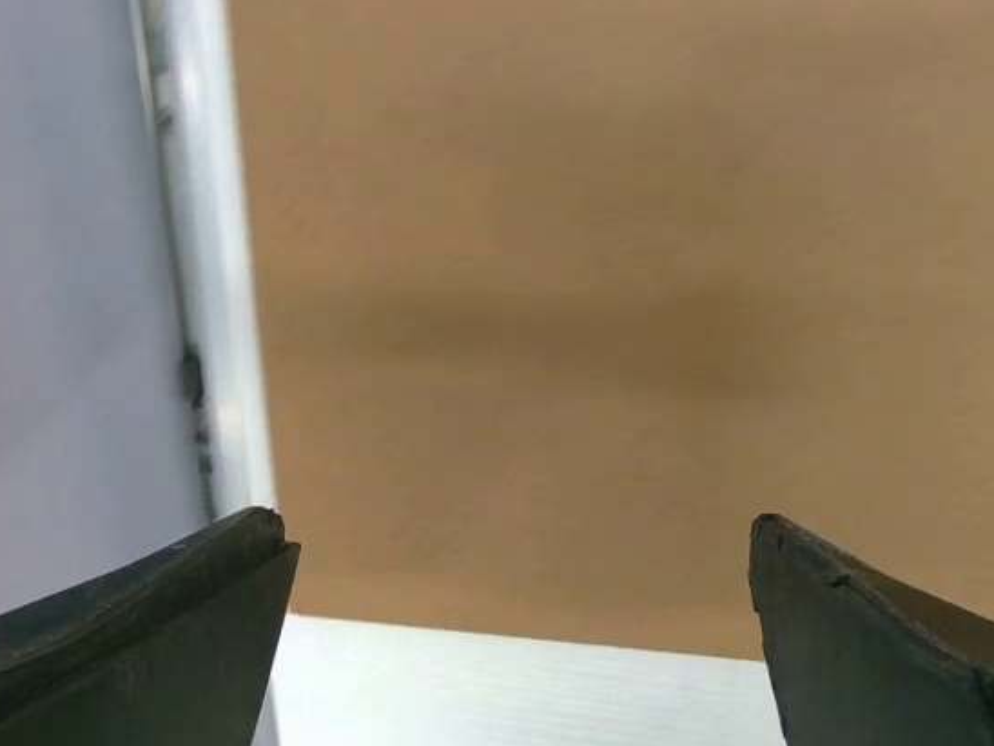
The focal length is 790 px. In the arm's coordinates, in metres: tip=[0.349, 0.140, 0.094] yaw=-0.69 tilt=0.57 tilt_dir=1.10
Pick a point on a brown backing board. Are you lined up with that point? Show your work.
Brown backing board: at (847, 260)
Spot straight below the gripper: (565, 404)
Offset right in the image ≈ 0.073 m
Offset up in the image ≈ 0.042 m
Image right, in the arm's axes = (cos(yaw), sin(yaw)) = (cos(-0.69), sin(-0.69)) = (0.771, -0.637)
Image up, in the arm's axes = (-sin(yaw), cos(yaw)) = (0.637, 0.771)
Move = offset right · image right + offset up · image up = 0.073 · (0.771, -0.637) + 0.042 · (0.637, 0.771) = (0.083, -0.014) m
Goal = tip + move = (0.349, 0.140) + (0.083, -0.014) = (0.432, 0.126) m
Distance to move = √(0.083² + (-0.014)²) = 0.084 m
Lined up (within 0.02 m)? 0.084 ≥ 0.02, so no
